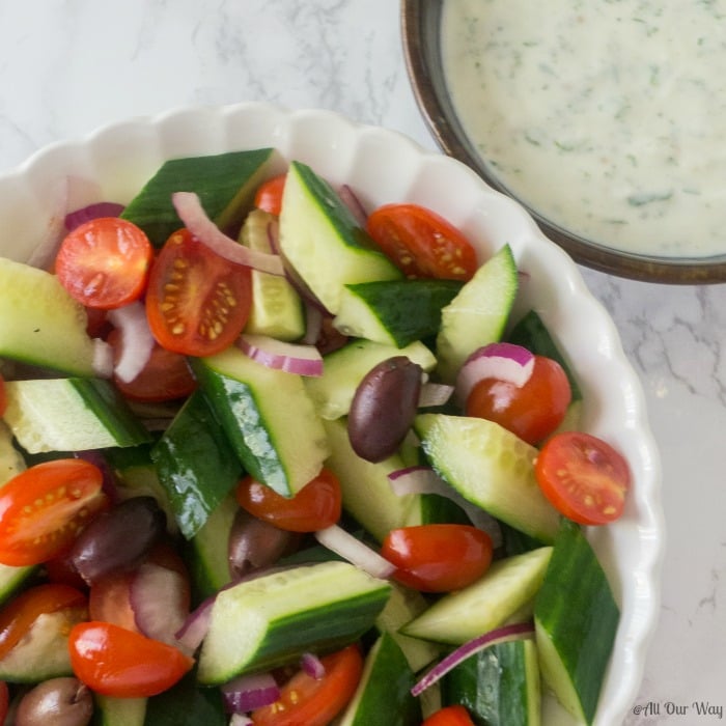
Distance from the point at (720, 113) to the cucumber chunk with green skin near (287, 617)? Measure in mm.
177
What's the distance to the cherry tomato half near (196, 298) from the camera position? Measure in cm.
32.0
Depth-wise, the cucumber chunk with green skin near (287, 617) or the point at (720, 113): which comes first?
cucumber chunk with green skin near (287, 617)
